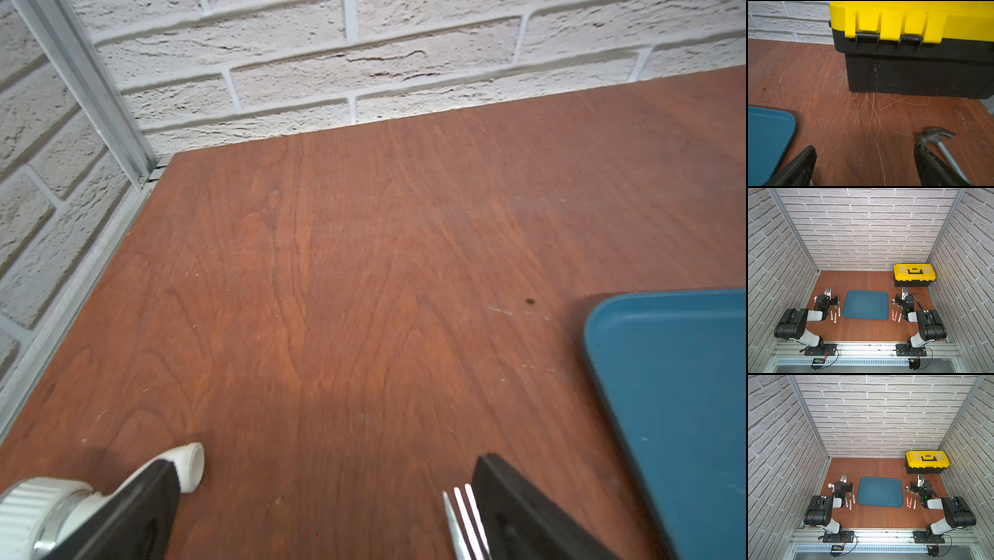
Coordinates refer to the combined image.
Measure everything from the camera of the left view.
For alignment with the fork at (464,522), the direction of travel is right.
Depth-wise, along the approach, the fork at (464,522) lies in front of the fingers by 1.2 cm.
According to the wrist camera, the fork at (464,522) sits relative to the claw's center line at 5.5 cm down.
